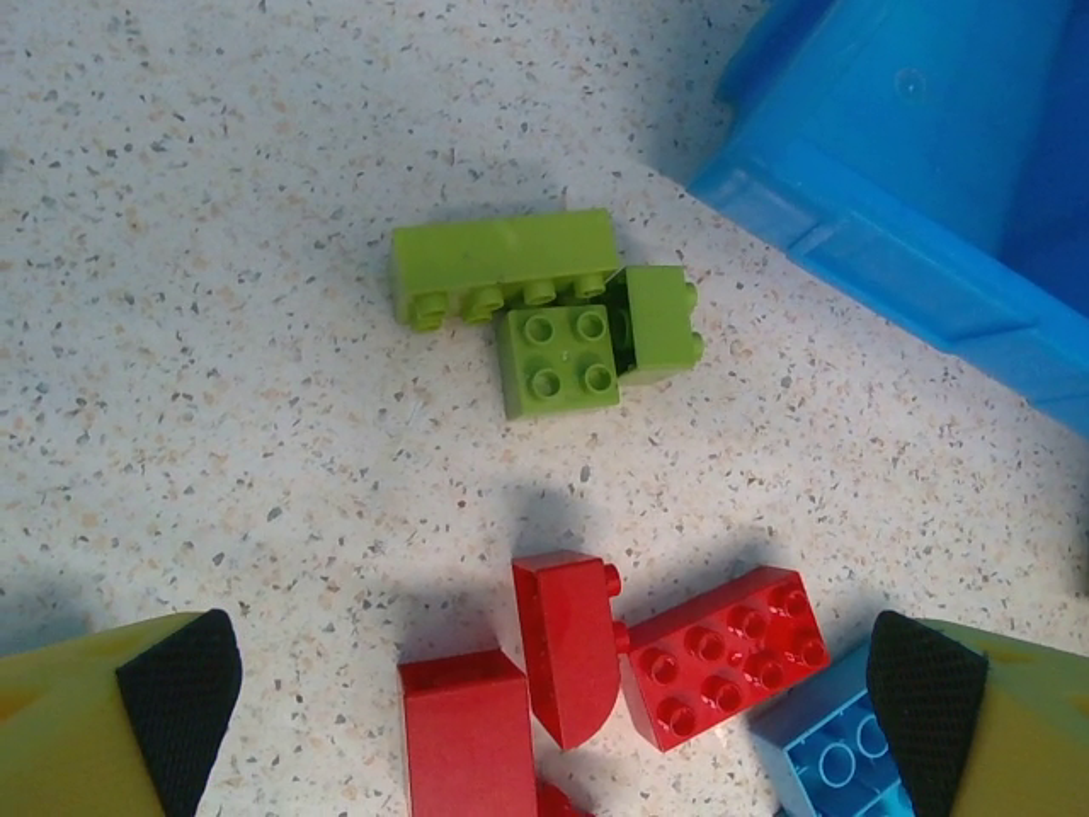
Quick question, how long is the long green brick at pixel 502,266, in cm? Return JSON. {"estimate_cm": 6.5}
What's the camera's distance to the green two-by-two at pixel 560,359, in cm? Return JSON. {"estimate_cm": 19.9}
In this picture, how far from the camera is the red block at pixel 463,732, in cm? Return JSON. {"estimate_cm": 16.5}
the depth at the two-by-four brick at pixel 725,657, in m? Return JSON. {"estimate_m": 0.201}
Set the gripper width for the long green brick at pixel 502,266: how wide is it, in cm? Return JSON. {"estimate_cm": 2.5}
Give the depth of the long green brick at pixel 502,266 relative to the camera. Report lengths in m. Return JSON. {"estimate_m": 0.185}
